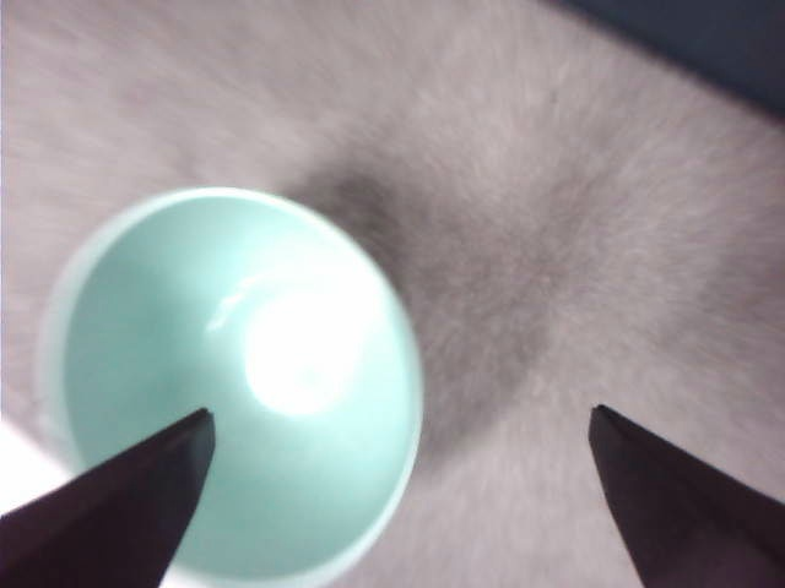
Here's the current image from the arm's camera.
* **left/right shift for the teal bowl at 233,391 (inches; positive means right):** -2.5
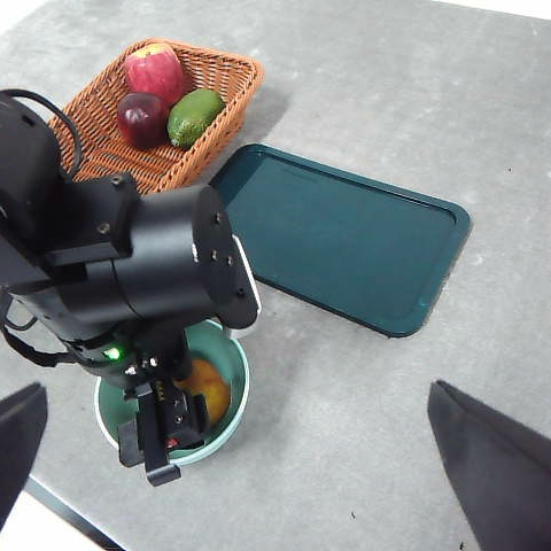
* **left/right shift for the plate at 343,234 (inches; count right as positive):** 4.2
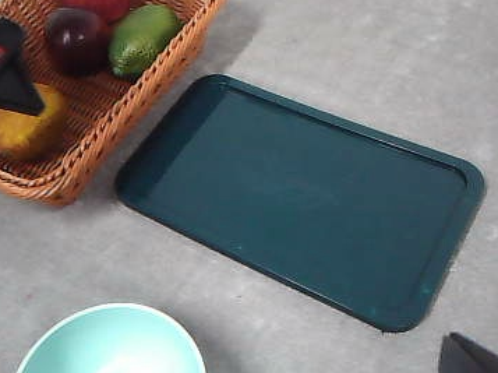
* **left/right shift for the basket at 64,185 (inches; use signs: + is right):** -4.2
